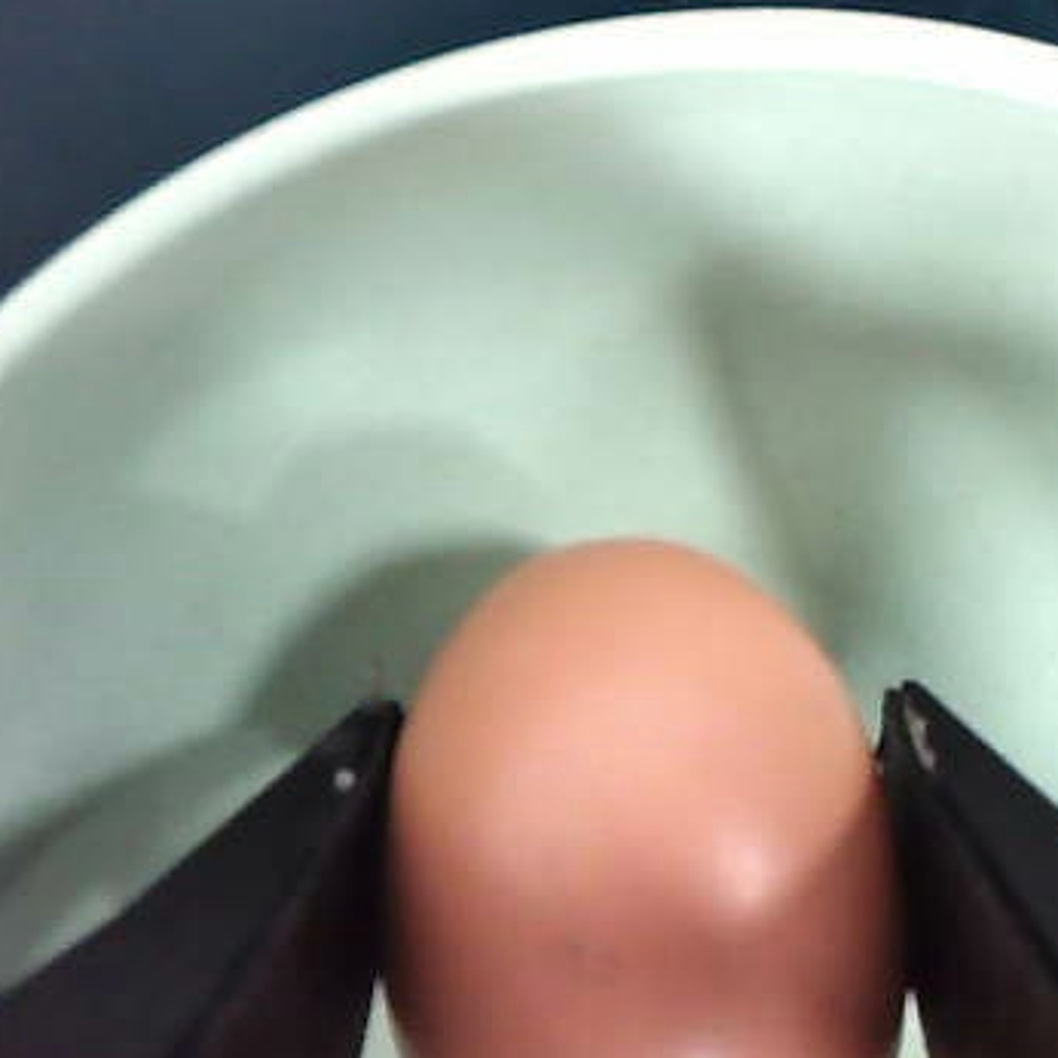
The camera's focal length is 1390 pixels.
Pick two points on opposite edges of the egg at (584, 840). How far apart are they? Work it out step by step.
Actual size ~ 3.8 cm
Edges: (389, 840), (888, 840)
Size in the image = 888 - 389 = 499 px
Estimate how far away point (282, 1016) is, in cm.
9.2
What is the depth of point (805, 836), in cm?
9.9
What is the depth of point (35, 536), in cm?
10.0
